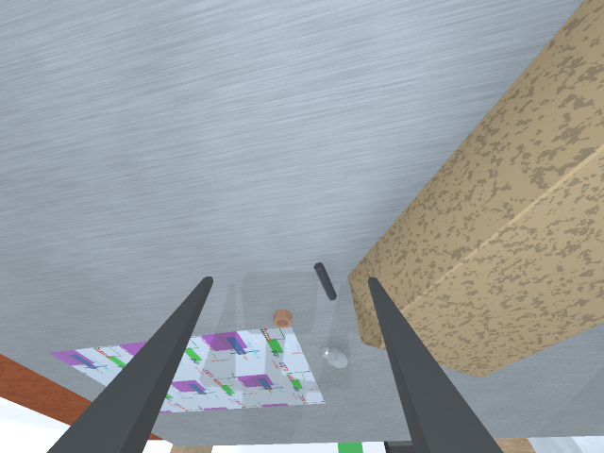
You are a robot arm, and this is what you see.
* **the box seen at [507, 221]–the nut seen at [282, 315] distance:** 6.8 inches
* **the box seen at [507, 221] camera range:** 3.3 inches
* **depth to the plug seen at [334, 357]:** 9.2 inches
